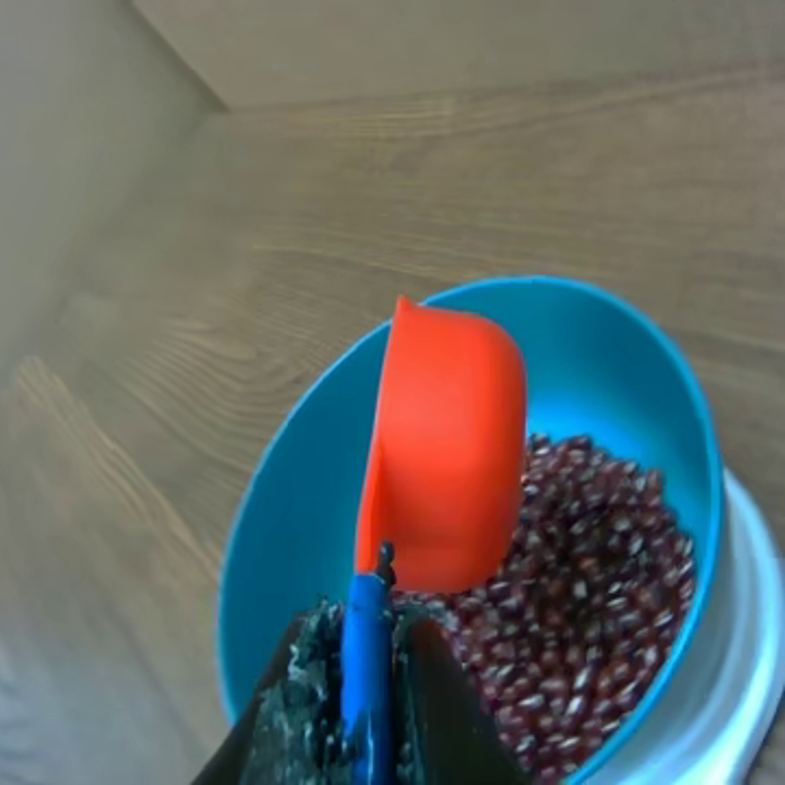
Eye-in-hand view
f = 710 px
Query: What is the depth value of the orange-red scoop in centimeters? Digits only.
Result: 13.5
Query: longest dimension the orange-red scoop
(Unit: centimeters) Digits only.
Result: 5.8
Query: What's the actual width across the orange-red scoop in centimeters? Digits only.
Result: 3.0
